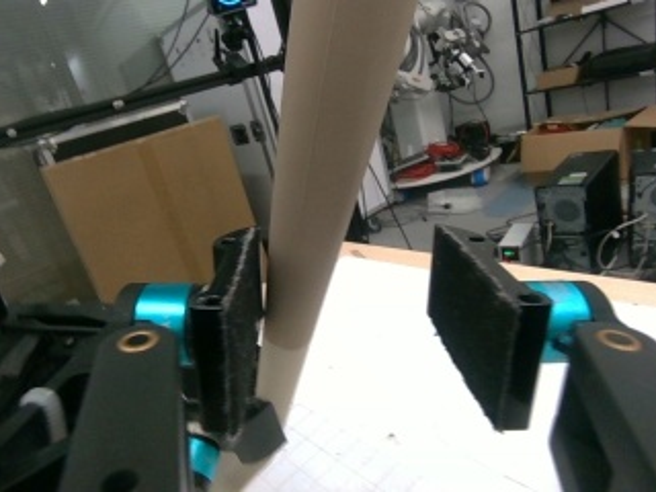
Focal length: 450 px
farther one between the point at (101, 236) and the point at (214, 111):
The point at (214, 111)
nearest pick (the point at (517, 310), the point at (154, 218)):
The point at (517, 310)
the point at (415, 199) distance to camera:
3.0 m
